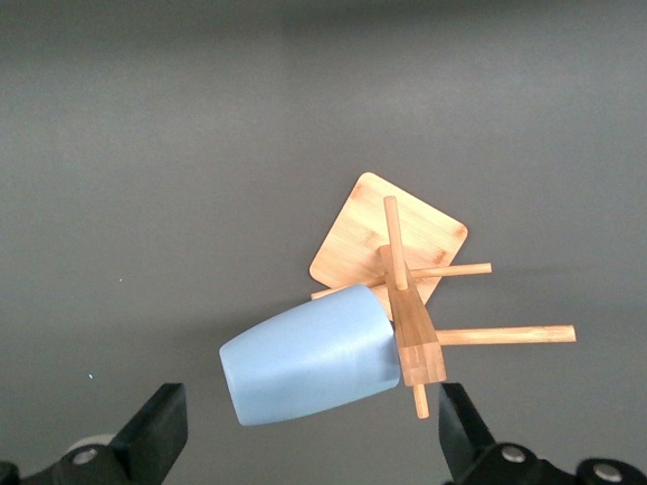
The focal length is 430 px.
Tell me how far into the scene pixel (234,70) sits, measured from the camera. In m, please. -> About 0.573 m.
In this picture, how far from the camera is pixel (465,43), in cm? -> Maybe 54.5 cm.
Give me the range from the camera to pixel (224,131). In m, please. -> Its depth is about 0.585 m.
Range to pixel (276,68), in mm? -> 568 mm or so.
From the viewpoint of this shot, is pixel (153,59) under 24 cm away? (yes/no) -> No.
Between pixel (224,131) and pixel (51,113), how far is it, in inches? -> It's about 9.6 in.
